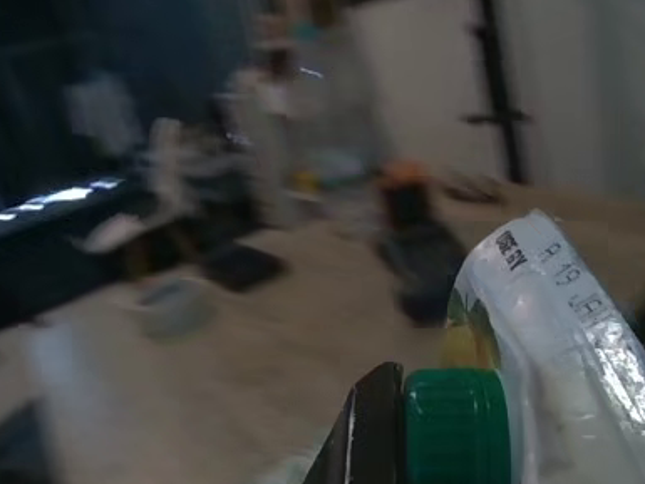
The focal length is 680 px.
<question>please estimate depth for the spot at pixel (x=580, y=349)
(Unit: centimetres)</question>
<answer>It's roughly 7.5 cm from the lens.</answer>
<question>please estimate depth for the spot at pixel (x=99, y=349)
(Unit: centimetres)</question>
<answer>It's roughly 83.2 cm from the lens.</answer>
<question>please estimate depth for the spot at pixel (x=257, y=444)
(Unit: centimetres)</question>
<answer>It's roughly 53.0 cm from the lens.</answer>
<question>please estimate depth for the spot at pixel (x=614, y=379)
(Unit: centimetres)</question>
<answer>It's roughly 7.0 cm from the lens.</answer>
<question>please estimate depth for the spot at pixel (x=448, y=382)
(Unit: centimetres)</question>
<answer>It's roughly 8.5 cm from the lens.</answer>
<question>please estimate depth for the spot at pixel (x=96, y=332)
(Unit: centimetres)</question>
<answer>It's roughly 88.3 cm from the lens.</answer>
